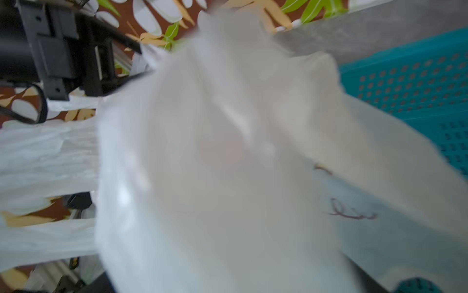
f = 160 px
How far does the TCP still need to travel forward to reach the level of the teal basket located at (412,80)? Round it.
Still 17 cm.
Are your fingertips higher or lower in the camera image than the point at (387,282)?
The fingertips are higher in the camera image.
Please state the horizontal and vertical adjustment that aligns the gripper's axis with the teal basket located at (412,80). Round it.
The alignment correction needed for the teal basket located at (412,80) in the tool frame is 23 cm right and 6 cm up.
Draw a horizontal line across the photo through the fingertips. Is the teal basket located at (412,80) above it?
Yes.
